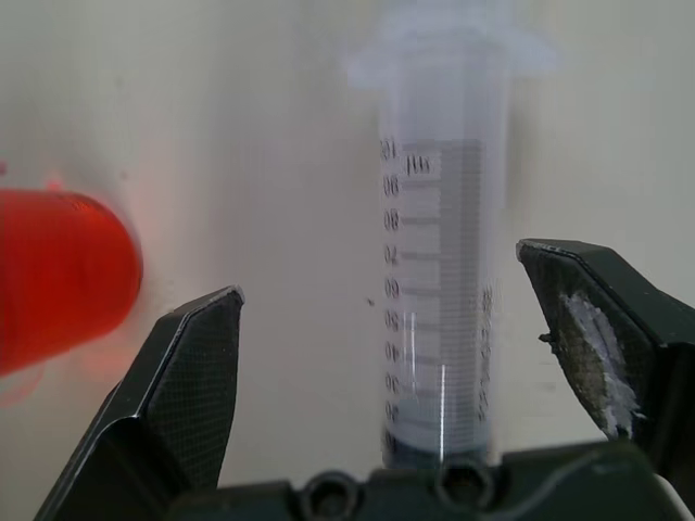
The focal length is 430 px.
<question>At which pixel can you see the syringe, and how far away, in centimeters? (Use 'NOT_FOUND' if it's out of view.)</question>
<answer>(446, 283), 9.3 cm</answer>
